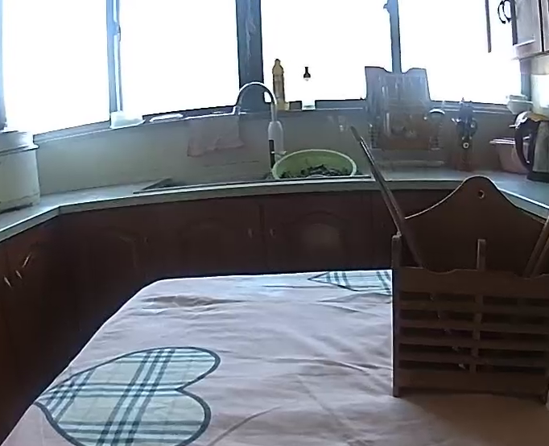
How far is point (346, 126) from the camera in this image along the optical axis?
1.968 metres

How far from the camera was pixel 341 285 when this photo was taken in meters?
0.721

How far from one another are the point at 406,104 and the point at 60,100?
5.523 feet

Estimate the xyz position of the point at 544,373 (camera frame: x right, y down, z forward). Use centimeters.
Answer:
(23.7, 12.4, 37.8)

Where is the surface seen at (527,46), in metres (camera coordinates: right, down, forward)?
(0.976, -0.749, 1.730)

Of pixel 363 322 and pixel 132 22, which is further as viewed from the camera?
pixel 132 22

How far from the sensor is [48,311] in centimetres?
157.5

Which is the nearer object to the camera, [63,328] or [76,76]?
[63,328]

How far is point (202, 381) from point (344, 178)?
1.409 metres

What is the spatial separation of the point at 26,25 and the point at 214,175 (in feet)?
4.479

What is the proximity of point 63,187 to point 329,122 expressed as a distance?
1.292 metres

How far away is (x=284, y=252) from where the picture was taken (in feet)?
5.568

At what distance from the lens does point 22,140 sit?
1.750 m

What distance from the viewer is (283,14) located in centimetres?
229.7

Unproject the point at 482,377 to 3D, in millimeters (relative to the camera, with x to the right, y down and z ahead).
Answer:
(183, 130, 396)

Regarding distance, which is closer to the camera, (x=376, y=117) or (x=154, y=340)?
(x=154, y=340)

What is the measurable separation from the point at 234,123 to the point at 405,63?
0.890 metres

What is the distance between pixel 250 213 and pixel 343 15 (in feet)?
4.066

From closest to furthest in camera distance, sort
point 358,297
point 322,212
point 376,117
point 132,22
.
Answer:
point 358,297 < point 322,212 < point 376,117 < point 132,22

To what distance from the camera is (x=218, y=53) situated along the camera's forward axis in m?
2.337

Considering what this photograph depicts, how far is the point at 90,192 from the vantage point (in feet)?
6.671

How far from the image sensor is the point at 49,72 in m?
2.347

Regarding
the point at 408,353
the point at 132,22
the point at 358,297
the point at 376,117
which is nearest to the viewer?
the point at 408,353
